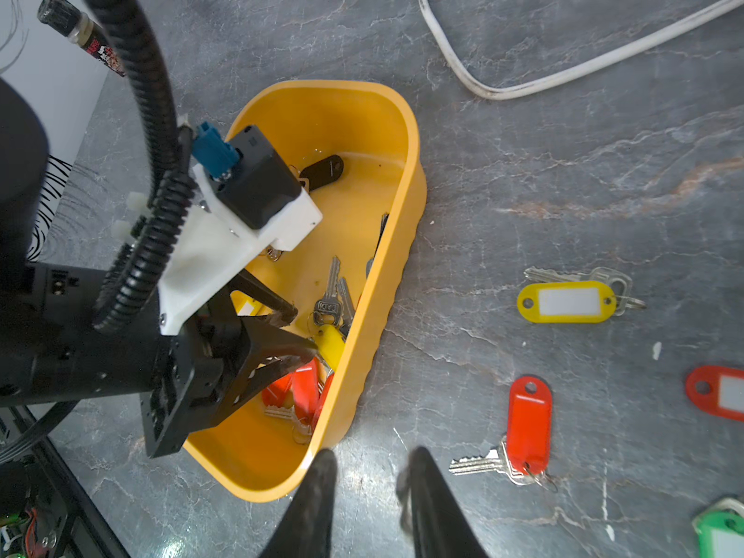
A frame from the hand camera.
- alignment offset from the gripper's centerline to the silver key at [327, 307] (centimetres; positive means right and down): -3.8, 4.1
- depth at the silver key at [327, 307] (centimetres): 24.6
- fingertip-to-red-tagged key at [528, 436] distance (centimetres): 12.3
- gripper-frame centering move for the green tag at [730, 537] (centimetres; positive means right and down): 15.6, 6.9
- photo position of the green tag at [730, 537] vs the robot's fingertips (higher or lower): lower
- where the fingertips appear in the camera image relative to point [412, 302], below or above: below
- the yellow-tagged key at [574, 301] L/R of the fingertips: right
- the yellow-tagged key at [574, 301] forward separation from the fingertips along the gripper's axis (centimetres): 9.3
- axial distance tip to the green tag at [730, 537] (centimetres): 1.4
